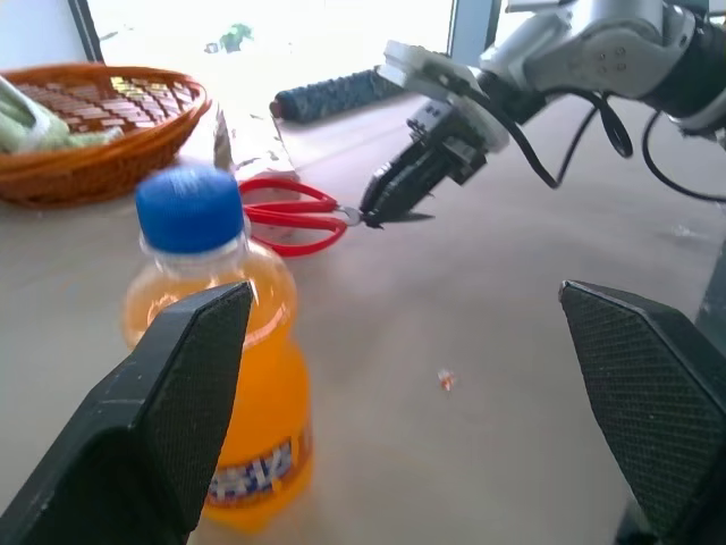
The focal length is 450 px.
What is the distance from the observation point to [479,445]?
0.754ft

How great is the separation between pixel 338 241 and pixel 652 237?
0.887 ft

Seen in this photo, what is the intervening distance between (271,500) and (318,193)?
0.248 meters

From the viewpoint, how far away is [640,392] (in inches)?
2.84

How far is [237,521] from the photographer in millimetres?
188

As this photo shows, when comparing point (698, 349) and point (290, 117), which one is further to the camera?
point (290, 117)

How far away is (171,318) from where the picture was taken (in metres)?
0.076

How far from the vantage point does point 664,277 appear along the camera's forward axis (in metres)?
0.342

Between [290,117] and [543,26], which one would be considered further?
[290,117]

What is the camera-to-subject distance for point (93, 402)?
5.9 centimetres

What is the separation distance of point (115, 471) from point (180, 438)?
10 millimetres

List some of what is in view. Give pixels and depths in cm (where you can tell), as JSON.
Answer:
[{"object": "scissors", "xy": [290, 215], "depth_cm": 32.8}, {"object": "bottle", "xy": [270, 392]}]

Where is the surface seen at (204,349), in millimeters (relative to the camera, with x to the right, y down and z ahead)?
(-27, 13, 75)

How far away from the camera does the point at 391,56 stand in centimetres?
28.0

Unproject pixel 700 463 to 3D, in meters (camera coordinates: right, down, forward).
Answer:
(0.046, 0.026, 0.060)

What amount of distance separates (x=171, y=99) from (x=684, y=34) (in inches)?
18.76

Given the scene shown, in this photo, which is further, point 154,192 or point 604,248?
point 604,248

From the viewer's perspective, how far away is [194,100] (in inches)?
19.04
